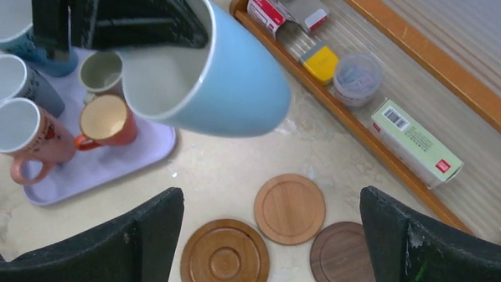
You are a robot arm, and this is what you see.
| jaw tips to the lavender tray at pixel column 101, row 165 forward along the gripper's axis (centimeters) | 19.6 |
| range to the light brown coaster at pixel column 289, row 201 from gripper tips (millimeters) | 273 |
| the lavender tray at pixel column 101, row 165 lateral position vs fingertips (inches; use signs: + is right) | -9.4 |
